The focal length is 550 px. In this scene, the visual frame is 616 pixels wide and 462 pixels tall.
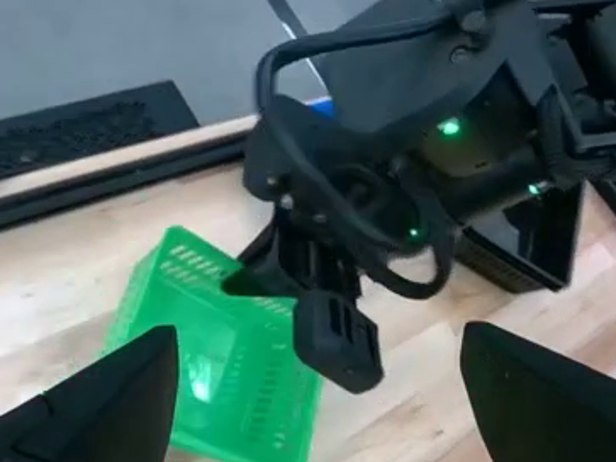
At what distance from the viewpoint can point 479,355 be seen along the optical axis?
0.10 meters

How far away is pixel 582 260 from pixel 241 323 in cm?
44.4

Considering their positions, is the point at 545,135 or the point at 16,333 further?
the point at 16,333

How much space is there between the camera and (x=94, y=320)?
415 millimetres

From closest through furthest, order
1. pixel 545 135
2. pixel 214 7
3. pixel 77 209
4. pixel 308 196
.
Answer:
1. pixel 545 135
2. pixel 308 196
3. pixel 77 209
4. pixel 214 7

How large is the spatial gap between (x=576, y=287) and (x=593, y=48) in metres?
0.45

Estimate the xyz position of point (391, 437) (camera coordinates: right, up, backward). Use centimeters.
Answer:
(6.9, -17.4, -46.2)

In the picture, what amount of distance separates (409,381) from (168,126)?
54.2 cm

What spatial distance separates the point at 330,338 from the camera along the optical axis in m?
0.26

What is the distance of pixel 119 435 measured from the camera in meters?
0.07

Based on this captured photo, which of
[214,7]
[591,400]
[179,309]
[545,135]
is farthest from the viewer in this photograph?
[214,7]

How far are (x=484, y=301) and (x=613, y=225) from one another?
10.12 inches

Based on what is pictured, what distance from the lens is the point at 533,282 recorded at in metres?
0.55

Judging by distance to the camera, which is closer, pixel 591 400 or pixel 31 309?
pixel 591 400

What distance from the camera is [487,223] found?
2.034 feet

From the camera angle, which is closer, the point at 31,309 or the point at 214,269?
the point at 214,269

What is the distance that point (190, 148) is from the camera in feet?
1.67

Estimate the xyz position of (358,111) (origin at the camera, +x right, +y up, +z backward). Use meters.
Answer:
(0.021, 0.049, -0.232)

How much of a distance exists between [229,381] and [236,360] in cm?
1.6

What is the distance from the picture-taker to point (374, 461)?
0.45 metres

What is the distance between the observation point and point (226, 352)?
404mm

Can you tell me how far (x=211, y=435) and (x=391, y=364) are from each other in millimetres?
190

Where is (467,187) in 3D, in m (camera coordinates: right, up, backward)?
(0.076, 0.020, -0.270)
